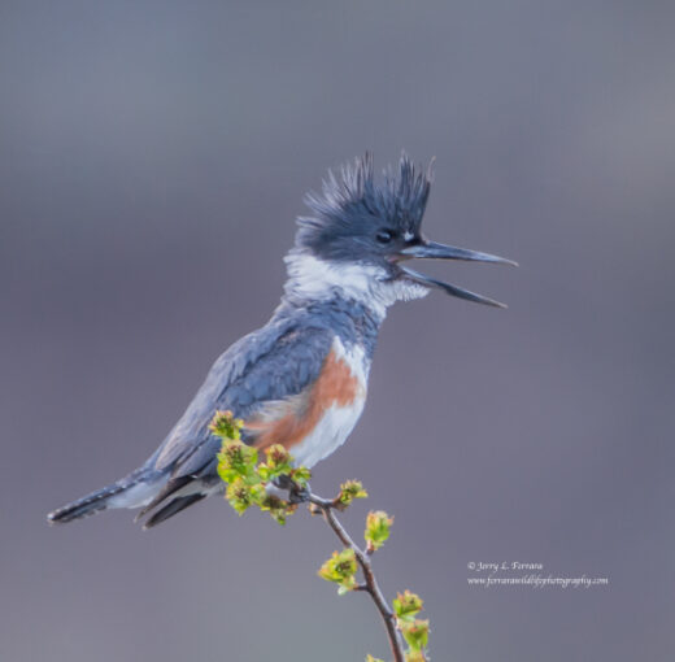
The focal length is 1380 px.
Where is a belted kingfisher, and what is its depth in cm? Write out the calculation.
Location: (301, 340)
Edge pixels: (146, 527), (430, 169)
Size in the image = √((430 - 146)² + (527 - 169)²) = 457 px
Real size ≈ 25.0 cm
Depth = focal length × real size / size in the image = 1380 × 25.0 / 457 = 75.5 cm
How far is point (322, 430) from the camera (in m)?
0.746
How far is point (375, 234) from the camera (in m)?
0.780
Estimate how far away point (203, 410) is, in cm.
70.0
